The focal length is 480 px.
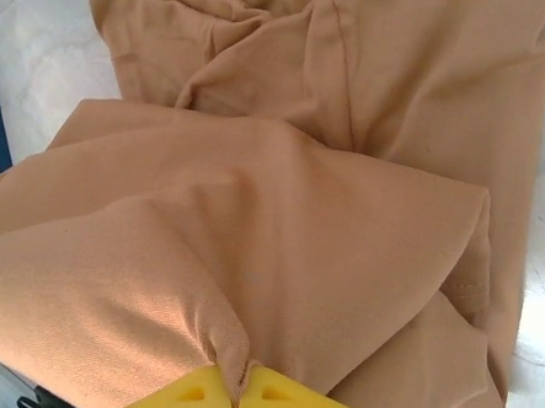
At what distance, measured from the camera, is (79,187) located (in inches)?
7.63

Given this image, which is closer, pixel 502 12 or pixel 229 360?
pixel 229 360

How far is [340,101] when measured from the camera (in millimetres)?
204

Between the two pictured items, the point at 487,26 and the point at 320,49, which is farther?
the point at 320,49

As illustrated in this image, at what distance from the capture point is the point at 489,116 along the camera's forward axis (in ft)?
0.580

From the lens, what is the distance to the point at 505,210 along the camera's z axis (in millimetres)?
184

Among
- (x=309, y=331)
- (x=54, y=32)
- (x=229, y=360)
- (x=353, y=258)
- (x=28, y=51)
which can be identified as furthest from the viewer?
(x=28, y=51)

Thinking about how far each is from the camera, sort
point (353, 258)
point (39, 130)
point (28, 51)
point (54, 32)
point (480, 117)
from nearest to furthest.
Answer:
1. point (353, 258)
2. point (480, 117)
3. point (54, 32)
4. point (28, 51)
5. point (39, 130)

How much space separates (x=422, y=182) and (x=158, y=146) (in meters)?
0.106

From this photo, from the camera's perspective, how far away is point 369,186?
0.176 metres

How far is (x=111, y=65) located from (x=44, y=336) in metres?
0.203

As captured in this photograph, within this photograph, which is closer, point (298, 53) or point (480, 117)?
point (480, 117)

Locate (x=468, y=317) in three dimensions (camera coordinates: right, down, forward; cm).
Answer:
(7.8, 4.6, 20.0)

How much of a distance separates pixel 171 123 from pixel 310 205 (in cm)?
9.2

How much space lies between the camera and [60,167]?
202 millimetres

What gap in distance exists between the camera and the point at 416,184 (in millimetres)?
177

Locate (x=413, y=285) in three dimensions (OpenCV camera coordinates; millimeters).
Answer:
(44, 25, 154)

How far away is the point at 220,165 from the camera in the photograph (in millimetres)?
189

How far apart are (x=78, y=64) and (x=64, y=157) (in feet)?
0.442

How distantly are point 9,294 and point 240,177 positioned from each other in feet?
0.284

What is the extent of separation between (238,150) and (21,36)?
0.811 ft

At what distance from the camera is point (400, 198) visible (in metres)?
0.173

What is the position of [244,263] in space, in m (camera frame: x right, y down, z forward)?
(-0.009, 0.018, 0.147)
